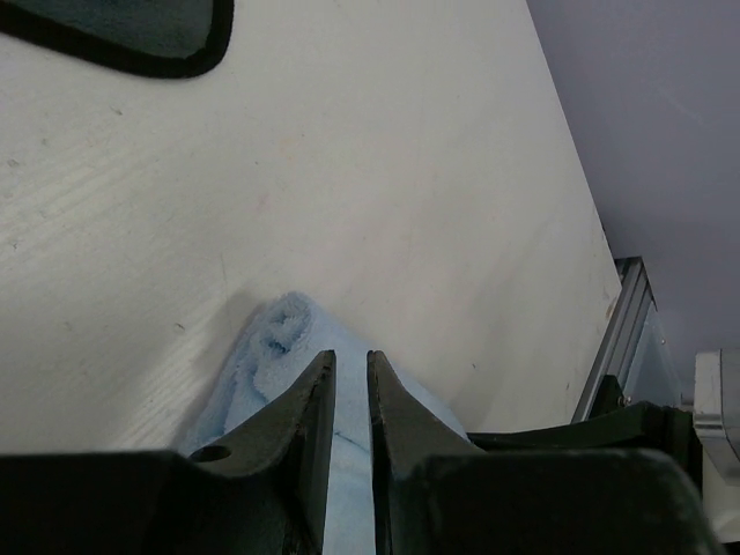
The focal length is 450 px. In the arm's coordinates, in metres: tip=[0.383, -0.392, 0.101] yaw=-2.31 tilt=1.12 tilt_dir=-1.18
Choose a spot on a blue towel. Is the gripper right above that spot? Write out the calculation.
Blue towel: at (291, 330)
Going straight down, the gripper lands at: (234, 347)
Gap right in the picture ≈ 0.027 m
Gap up in the picture ≈ 0.009 m
Picture right, in the arm's axes = (cos(yaw), sin(yaw)) = (cos(-2.31), sin(-2.31)) = (-0.674, -0.739)
Picture up, in the arm's axes = (-sin(yaw), cos(yaw)) = (0.739, -0.674)
Move = gap right × picture right + gap up × picture up = 0.027 × (-0.674, -0.739) + 0.009 × (0.739, -0.674) = (-0.012, -0.026) m
Target = tip + move = (0.383, -0.392) + (-0.012, -0.026) = (0.371, -0.418) m
Distance to move = √((-0.012)² + (-0.026)²) = 0.029 m
Lined up (within 0.02 m)? 0.029 ≥ 0.02, so no
